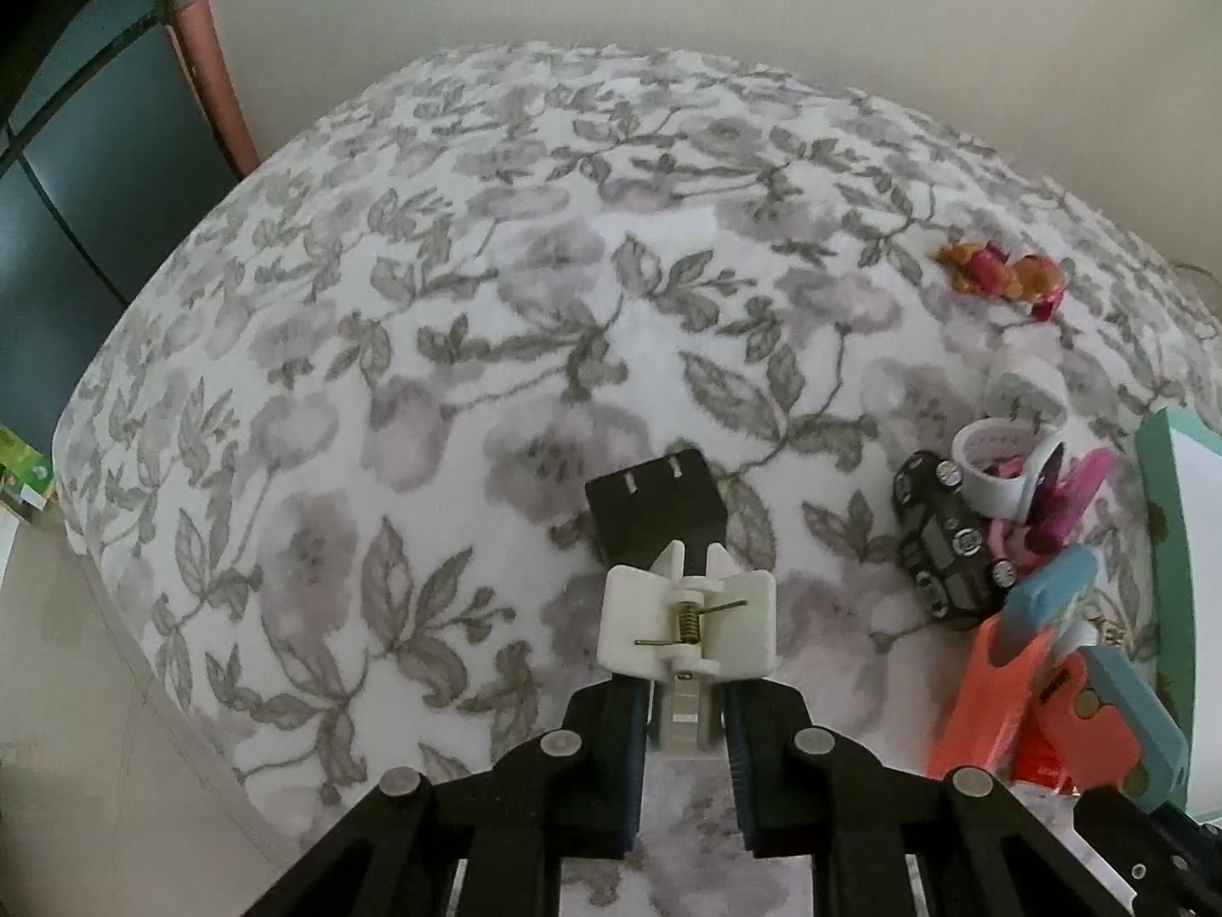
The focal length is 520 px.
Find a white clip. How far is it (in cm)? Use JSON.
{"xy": [734, 648], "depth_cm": 9.9}
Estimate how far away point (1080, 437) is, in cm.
22.6
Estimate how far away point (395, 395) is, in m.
0.22
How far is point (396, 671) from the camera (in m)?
0.18
